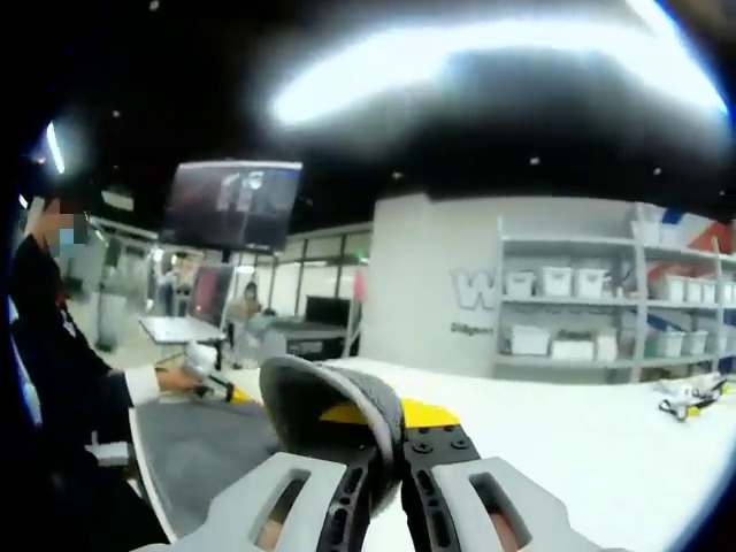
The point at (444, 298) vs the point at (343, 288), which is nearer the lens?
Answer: The point at (444, 298).
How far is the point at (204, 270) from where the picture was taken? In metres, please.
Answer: 0.80 m.
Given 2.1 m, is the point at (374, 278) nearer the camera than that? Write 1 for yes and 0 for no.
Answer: 0
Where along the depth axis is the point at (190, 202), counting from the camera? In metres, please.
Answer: 0.69 m.
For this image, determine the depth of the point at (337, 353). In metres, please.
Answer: 3.01 m.
